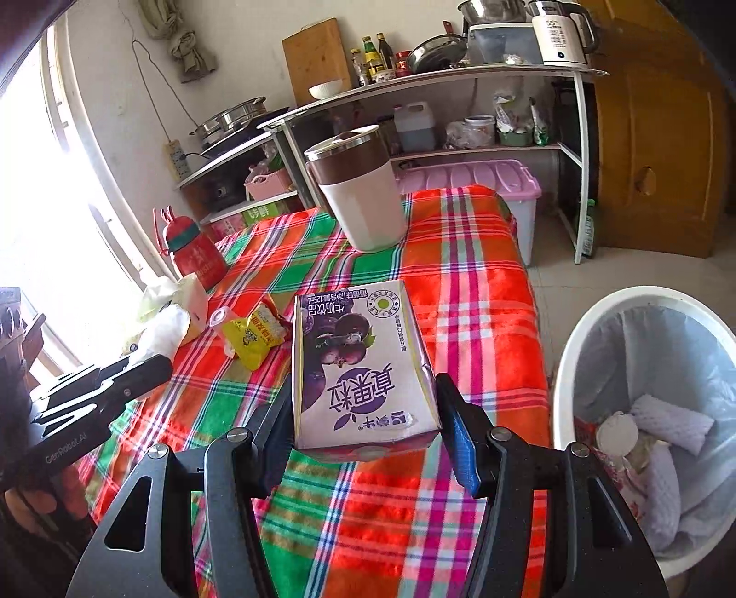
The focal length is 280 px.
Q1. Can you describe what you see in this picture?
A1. A black gripper holds a carton with fruit pictured on it over a table with a plaid cloth, with a bin to the right and shelves of kitchen items behind.

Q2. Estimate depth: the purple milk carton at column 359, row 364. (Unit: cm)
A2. 10 cm

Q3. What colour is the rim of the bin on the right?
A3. White

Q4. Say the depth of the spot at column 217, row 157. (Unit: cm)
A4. 98 cm

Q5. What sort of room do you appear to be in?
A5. It looks like a home kitchen or dining area.

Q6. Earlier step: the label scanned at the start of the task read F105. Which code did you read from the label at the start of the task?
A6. The label's code was F105.

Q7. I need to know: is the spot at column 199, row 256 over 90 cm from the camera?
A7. No

